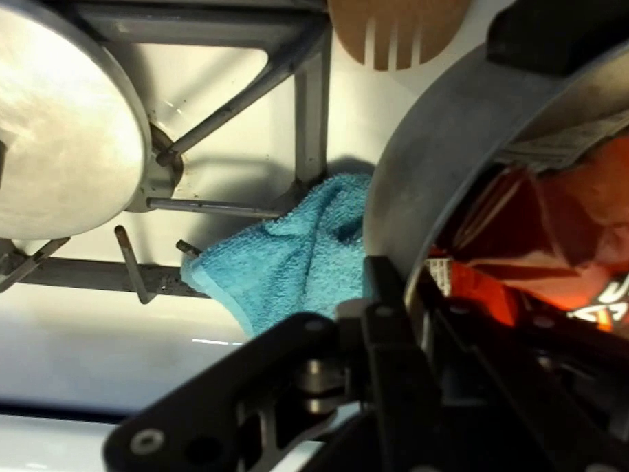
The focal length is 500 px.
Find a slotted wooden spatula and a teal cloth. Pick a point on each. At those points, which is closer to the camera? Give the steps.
Slotted wooden spatula: pixel (398, 18), depth ≈ 23.3 cm
Teal cloth: pixel (295, 259), depth ≈ 31.3 cm
Comparison: 23.3 < 31.3
Closer: slotted wooden spatula
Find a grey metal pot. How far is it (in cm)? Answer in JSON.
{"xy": [446, 135], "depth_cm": 14.1}
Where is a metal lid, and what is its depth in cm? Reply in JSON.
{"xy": [61, 106], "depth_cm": 23.9}
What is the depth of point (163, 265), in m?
0.406
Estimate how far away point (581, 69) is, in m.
0.115
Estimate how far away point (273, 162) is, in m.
0.342
